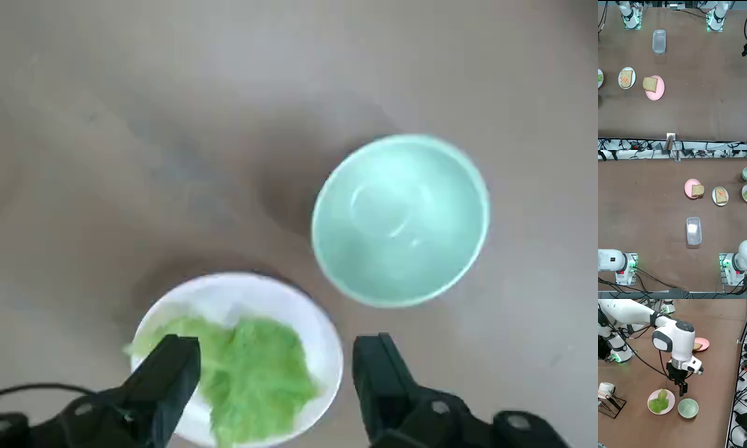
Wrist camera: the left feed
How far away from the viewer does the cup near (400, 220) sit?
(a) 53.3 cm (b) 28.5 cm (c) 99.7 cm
b

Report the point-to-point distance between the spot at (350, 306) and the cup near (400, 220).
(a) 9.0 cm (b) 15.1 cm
a

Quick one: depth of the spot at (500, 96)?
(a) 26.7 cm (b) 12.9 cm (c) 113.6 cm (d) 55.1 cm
a

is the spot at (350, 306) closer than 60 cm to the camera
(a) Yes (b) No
a

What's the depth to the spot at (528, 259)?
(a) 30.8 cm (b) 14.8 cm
a

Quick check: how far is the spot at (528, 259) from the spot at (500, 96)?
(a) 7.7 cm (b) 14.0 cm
b

